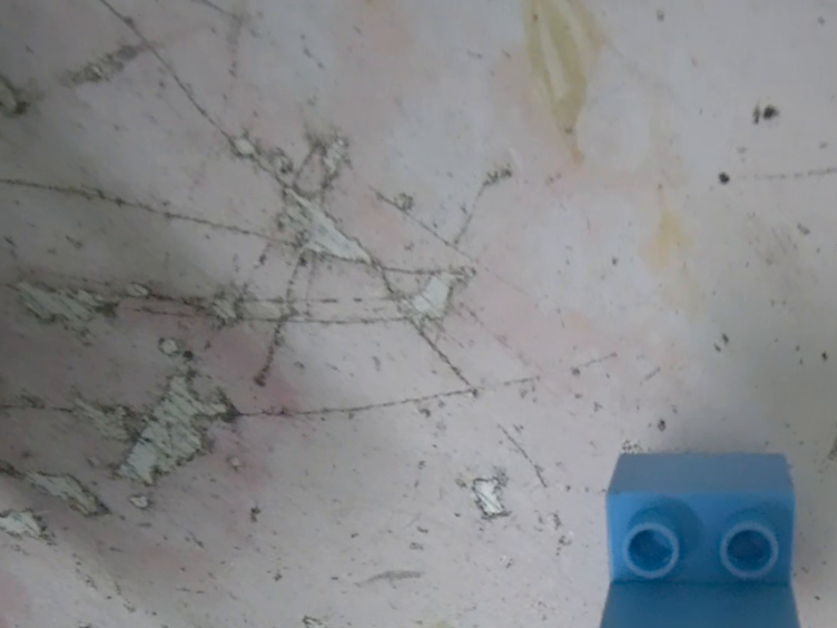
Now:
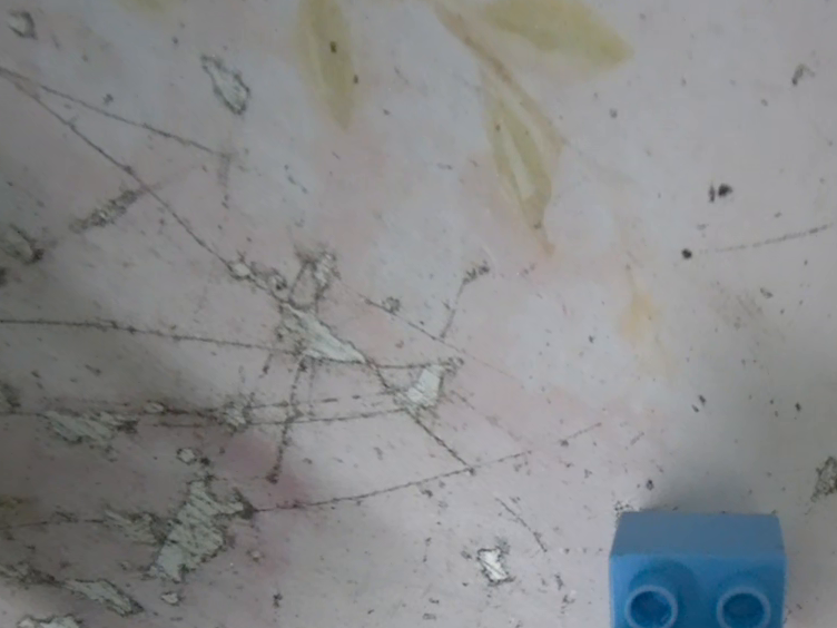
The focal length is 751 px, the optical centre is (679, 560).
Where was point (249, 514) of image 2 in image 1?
[232, 418]
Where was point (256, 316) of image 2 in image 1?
[256, 200]
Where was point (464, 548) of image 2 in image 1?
[459, 475]
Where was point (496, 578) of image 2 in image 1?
[491, 511]
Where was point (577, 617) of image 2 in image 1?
[572, 560]
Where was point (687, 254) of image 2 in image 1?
[724, 178]
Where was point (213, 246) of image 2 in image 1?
[215, 117]
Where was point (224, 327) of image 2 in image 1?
[220, 209]
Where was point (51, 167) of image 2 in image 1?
[43, 10]
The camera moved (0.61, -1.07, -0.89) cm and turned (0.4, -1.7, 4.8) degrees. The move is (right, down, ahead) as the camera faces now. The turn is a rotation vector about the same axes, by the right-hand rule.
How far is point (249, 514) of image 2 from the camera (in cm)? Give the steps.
Same point in image 1: (232, 418)
Lens distortion: small, but non-square pixels can throw off triangulation
Depth by eye ≈ 19.4 cm
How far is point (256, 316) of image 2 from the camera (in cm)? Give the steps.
Same point in image 1: (256, 200)
Lens distortion: small, but non-square pixels can throw off triangulation
Depth by eye ≈ 17.4 cm
